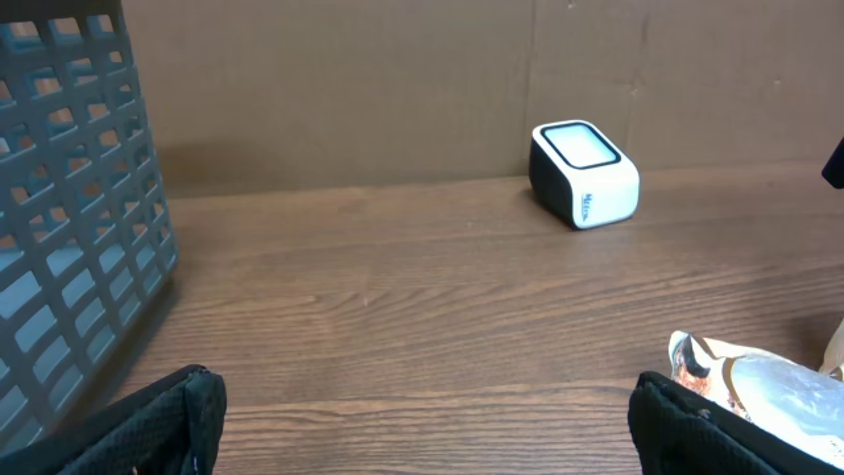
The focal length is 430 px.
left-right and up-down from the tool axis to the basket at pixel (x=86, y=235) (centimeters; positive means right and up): (-21, -4)
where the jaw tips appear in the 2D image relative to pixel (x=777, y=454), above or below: above
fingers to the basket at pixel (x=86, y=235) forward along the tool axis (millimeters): 168
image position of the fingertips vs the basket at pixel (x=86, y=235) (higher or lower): lower
